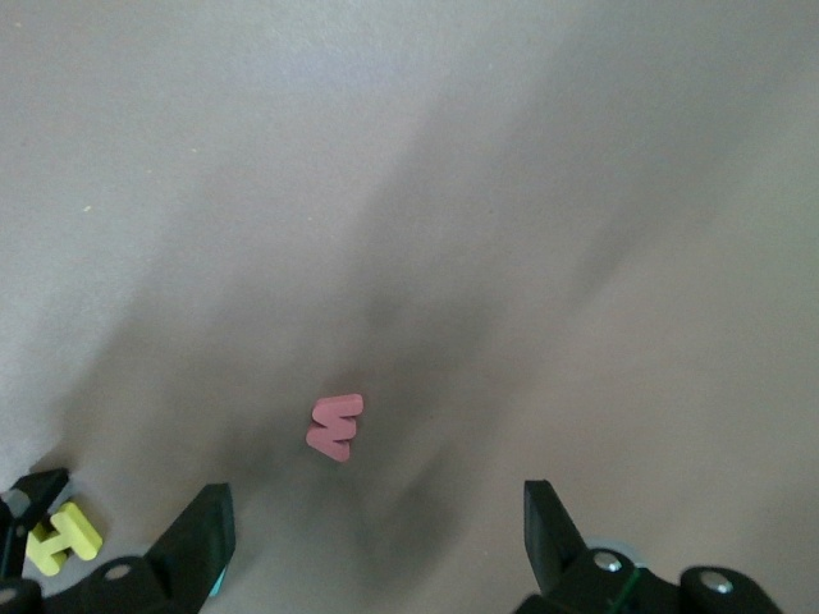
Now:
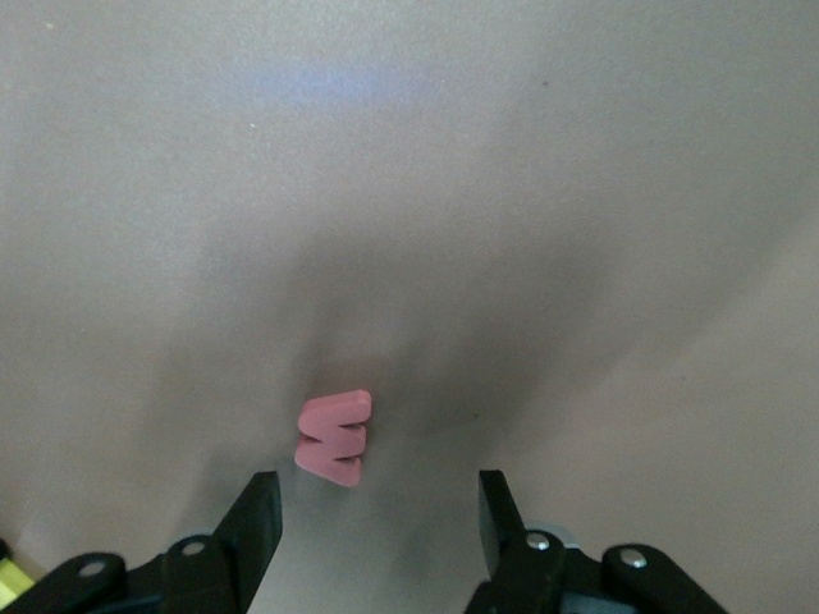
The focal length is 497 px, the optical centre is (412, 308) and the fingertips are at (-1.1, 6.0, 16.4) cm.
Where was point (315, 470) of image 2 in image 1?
[319, 448]
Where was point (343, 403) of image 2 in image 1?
[344, 401]
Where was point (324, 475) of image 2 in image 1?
[325, 452]
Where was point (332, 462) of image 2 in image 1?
[331, 443]
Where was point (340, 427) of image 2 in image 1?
[340, 417]
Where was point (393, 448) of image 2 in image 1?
[375, 435]
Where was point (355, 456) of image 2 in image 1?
[347, 439]
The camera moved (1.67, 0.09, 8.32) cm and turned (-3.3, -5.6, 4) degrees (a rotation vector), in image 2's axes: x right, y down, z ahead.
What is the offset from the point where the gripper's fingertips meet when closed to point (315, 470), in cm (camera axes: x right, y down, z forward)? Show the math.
Match in image 1: (319, 448)
Lens distortion: small
With the camera's turn undone = (319, 448) rotated by (3.3, 5.6, -4) degrees = (378, 420)
Parallax in x = 378 - 315 = 63 px
Pixels from centre = 378 - 412 = -34 px
Depth = (focal length × move right - pixels from centre × move ahead) / parallax = (497 × 1.67 - (-34) × 8.32) / 63 = (829.99 - (-282.88)) / 63 = 1112.87 / 63 = 17.7 cm
Right of the camera = (x - centre x) × depth / focal length = (315 - 412) × 17.7 / 497 = -3.5 cm
Down from the camera = (y - centre y) × depth / focal length = (470 - 308) × 17.7 / 497 = 5.8 cm
Offset = (right, down, depth) - fingertips = (-3.5, 5.8, 17.7) - (-1.1, 6.0, 16.4) = (-2.4, -0.2, 1.3) cm
Between the fingers? maybe
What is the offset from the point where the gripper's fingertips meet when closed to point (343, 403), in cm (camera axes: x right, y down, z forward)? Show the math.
Match in image 1: (344, 401)
Lens distortion: small
With the camera's turn undone = (344, 401) rotated by (3.3, 5.6, -4) degrees = (399, 374)
Parallax in x = 399 - 343 = 56 px
Pixels from centre = 399 - 412 = -13 px
Depth = (focal length × move right - pixels from centre × move ahead) / parallax = (497 × 1.67 - (-13) × 8.32) / 56 = (829.99 - (-108.16)) / 56 = 938.15 / 56 = 16.8 cm
Right of the camera = (x - centre x) × depth / focal length = (343 - 412) × 16.8 / 497 = -2.3 cm
Down from the camera = (y - centre y) × depth / focal length = (403 - 308) × 16.8 / 497 = 3.2 cm
Offset = (right, down, depth) - fingertips = (-2.3, 3.2, 16.8) - (-1.1, 6.0, 16.4) = (-1.2, -2.8, 0.4) cm
Between the fingers? no
